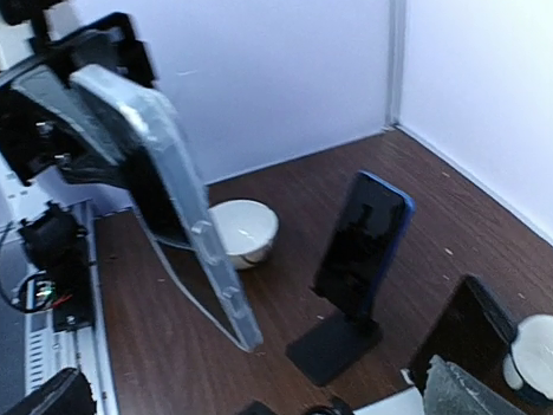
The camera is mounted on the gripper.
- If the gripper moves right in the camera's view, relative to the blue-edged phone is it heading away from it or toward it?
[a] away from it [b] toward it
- b
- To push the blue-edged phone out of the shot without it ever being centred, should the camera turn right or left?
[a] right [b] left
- b
